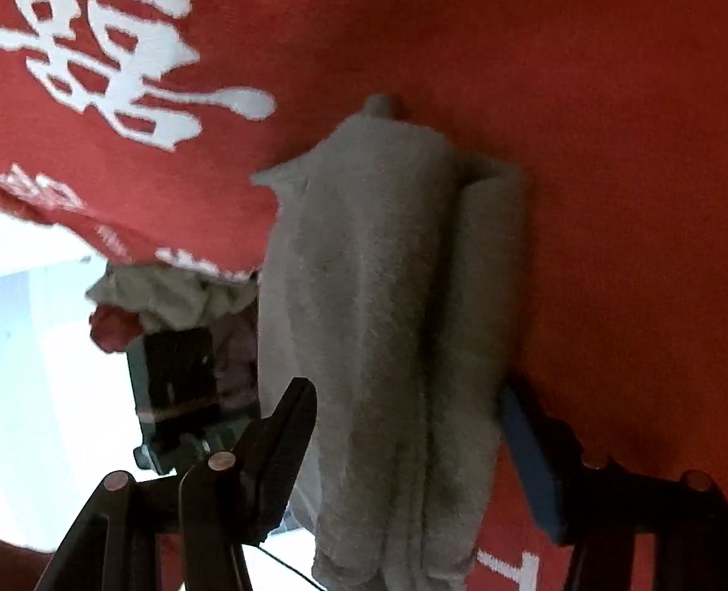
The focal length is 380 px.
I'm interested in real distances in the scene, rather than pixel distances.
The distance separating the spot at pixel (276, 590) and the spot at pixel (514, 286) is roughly 88.2 inches.
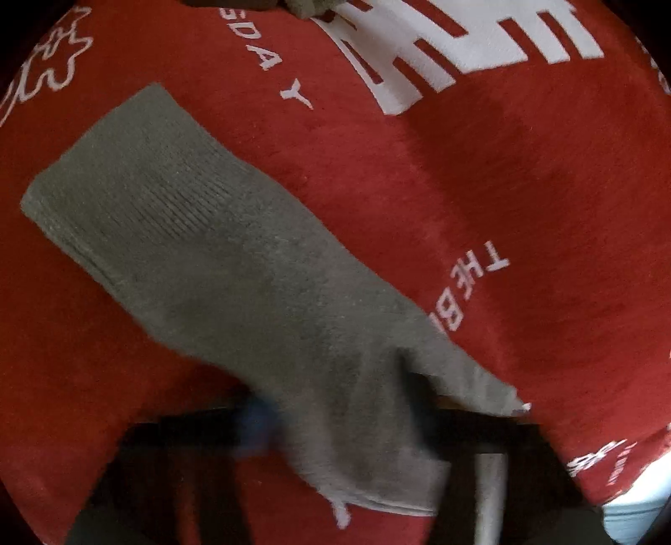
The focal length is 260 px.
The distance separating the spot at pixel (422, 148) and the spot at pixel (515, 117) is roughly 3.7 inches.
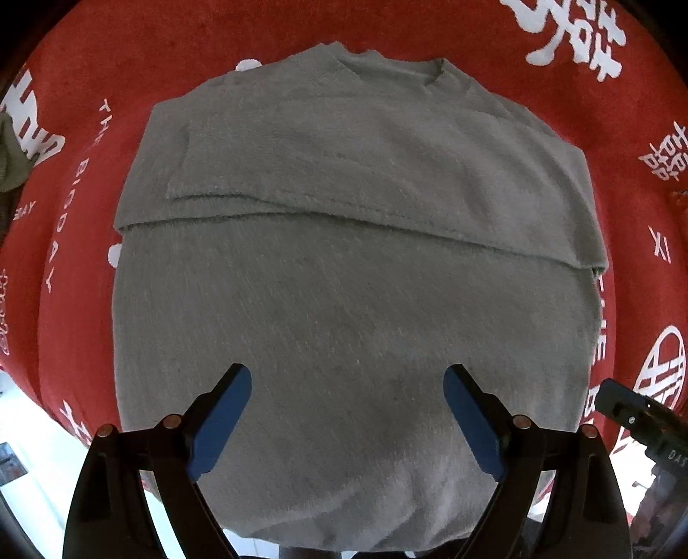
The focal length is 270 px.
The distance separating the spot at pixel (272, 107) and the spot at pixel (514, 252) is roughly 8.4 inches.
